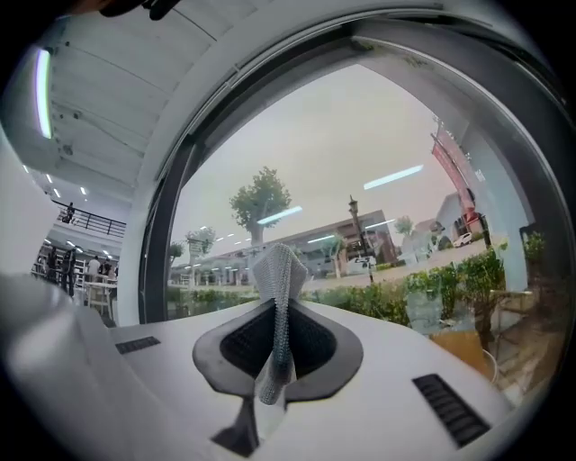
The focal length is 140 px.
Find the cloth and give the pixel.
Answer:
(278, 278)

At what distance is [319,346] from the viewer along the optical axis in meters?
0.086
